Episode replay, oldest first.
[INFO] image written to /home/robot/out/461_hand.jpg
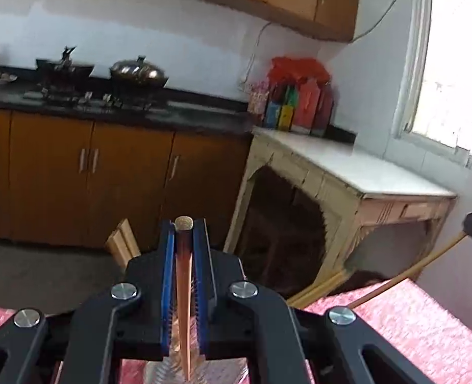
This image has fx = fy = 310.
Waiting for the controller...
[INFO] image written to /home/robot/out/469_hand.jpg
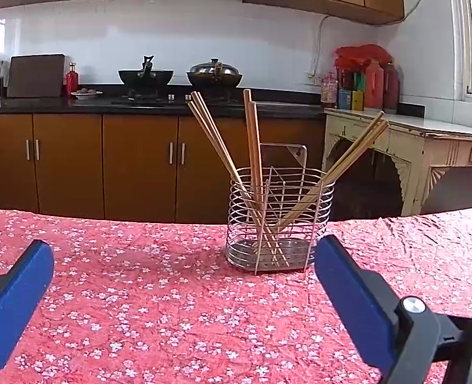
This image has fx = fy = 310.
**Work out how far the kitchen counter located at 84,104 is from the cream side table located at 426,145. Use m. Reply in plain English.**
Just about 1.5 m.

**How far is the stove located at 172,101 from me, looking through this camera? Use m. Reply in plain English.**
I'd say 1.6 m.

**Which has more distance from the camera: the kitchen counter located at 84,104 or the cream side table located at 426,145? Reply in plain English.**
The more distant is the kitchen counter.

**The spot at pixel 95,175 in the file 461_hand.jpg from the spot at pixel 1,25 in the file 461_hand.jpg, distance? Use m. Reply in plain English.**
That's roughly 1.1 m.

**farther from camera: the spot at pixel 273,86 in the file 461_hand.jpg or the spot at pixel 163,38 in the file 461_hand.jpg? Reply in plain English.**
The spot at pixel 273,86 in the file 461_hand.jpg is the more distant one.

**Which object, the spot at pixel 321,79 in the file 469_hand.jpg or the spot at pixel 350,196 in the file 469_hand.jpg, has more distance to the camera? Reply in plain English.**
The spot at pixel 321,79 in the file 469_hand.jpg lies farther out.

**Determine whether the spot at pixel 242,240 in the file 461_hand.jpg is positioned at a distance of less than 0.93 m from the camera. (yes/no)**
no

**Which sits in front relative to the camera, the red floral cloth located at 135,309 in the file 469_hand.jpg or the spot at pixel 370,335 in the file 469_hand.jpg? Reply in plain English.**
The spot at pixel 370,335 in the file 469_hand.jpg is closer to the camera.

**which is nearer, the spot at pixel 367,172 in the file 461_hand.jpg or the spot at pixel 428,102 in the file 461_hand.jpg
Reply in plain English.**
The nearer one is the spot at pixel 367,172 in the file 461_hand.jpg.

